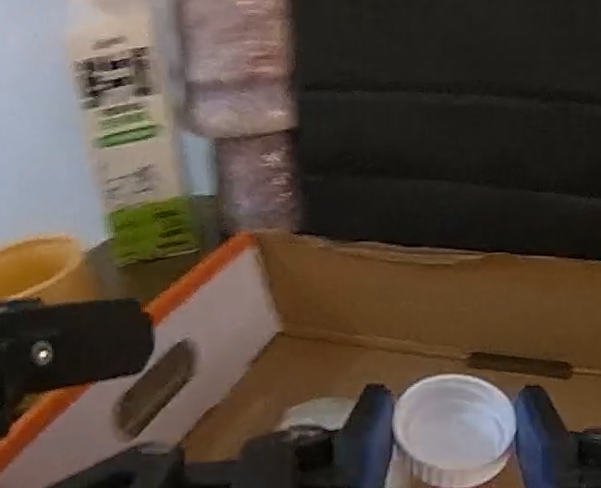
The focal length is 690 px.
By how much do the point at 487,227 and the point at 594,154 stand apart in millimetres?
95

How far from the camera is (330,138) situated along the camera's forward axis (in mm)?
508

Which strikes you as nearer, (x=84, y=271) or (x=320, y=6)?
(x=84, y=271)

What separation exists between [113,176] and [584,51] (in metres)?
0.369

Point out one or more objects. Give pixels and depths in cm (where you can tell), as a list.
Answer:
- clear round lid [313,420]
- white bottle cap [455,427]: 11.7 cm

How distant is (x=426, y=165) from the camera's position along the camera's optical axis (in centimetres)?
47.4

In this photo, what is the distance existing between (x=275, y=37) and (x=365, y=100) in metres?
0.089

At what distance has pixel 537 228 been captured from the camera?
44.5 centimetres

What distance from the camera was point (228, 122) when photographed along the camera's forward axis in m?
0.533

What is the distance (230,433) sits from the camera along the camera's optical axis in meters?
0.357

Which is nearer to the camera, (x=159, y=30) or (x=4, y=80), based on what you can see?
(x=159, y=30)

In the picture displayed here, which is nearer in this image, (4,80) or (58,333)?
(58,333)

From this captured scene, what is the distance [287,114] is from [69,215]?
0.485 m

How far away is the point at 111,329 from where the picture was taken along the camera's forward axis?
127mm

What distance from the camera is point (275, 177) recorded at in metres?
0.564

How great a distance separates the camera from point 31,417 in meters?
0.269

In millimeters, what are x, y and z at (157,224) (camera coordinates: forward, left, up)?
(568, 120, 16)

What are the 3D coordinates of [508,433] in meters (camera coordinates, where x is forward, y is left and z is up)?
(0.114, -0.036, -0.034)
